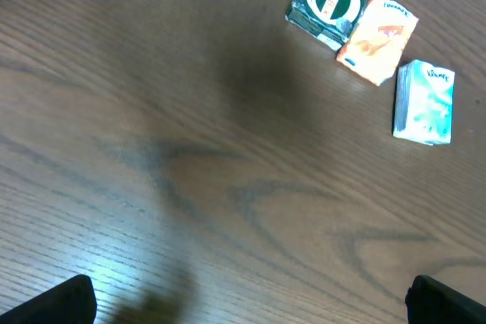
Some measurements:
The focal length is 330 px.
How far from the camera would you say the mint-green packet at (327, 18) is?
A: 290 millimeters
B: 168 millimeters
A
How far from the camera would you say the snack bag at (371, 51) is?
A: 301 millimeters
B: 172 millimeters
A
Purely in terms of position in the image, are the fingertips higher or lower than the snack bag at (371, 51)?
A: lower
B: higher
A
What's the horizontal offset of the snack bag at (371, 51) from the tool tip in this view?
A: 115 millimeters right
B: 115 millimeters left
A
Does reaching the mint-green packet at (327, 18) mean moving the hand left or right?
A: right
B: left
A
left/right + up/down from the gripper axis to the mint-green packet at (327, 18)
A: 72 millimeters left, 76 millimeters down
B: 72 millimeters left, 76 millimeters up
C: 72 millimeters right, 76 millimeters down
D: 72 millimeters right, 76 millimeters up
D
